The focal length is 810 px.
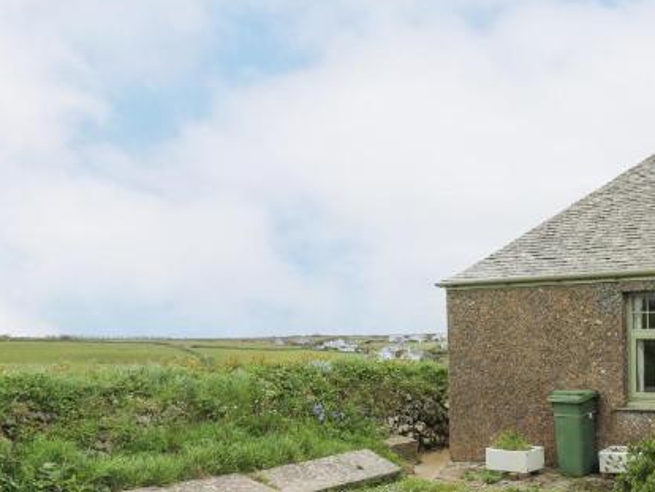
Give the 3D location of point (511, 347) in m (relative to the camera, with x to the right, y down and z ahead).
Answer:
(3.22, 1.78, 13.84)

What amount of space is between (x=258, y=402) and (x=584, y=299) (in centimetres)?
564

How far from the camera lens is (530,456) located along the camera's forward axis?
1250cm

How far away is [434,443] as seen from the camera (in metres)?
16.5

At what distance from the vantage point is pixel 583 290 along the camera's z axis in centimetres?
1296

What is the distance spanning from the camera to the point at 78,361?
13.3m

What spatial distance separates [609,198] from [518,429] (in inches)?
198

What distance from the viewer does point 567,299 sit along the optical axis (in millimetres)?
13165

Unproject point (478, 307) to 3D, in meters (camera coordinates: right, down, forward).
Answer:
(2.73, 1.12, 14.37)

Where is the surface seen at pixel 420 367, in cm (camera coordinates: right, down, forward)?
(193, 252, 1658)

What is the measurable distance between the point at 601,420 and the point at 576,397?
0.65 metres

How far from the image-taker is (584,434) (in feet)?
40.2

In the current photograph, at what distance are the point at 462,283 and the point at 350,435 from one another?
10.9 ft

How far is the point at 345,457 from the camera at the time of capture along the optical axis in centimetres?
1264

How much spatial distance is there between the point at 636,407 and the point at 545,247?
363cm

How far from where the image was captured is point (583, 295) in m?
13.0

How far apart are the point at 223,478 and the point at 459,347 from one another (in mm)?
5150

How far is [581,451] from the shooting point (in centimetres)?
1220
